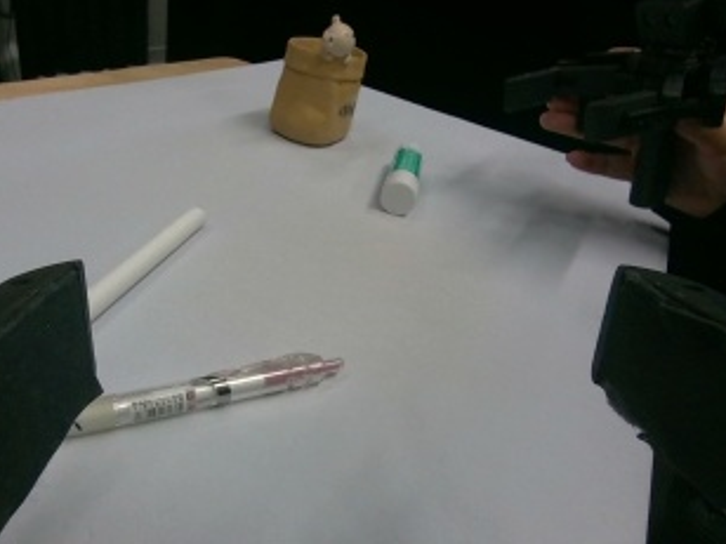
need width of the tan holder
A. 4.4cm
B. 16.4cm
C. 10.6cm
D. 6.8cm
D
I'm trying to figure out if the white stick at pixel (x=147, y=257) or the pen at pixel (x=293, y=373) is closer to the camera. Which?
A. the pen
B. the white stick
A
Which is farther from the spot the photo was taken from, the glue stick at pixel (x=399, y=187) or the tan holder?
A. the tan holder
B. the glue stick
A
